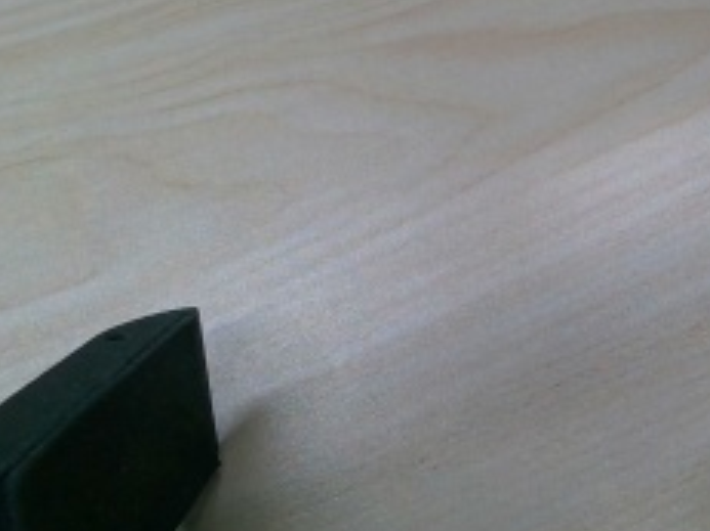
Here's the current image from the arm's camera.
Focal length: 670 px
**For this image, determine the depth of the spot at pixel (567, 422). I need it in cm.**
roughly 13.3 centimeters

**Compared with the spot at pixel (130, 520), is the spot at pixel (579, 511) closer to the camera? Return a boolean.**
false

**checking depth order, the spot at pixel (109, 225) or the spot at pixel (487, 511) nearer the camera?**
the spot at pixel (487, 511)

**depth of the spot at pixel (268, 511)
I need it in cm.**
roughly 12.5 centimeters

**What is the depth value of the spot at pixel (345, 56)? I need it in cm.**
roughly 17.7 centimeters

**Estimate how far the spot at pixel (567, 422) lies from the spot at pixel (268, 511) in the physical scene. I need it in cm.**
roughly 6.1 centimeters

